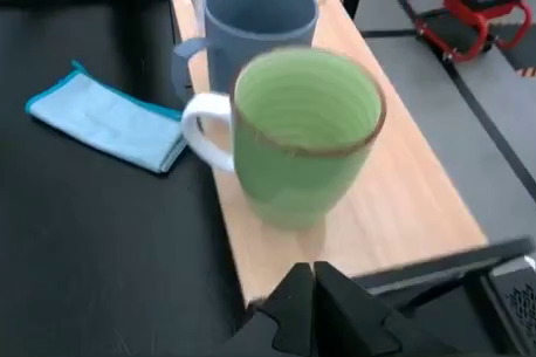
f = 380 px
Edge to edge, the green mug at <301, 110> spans 3.9 inches.
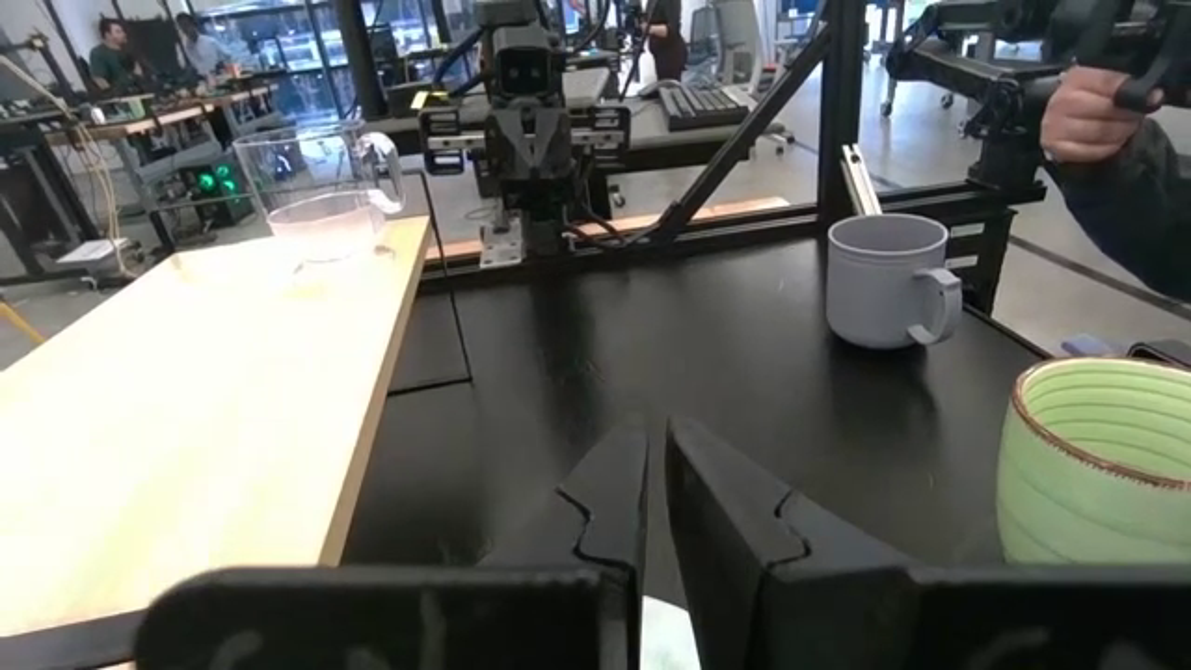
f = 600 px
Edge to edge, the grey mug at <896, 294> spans 3.9 inches.
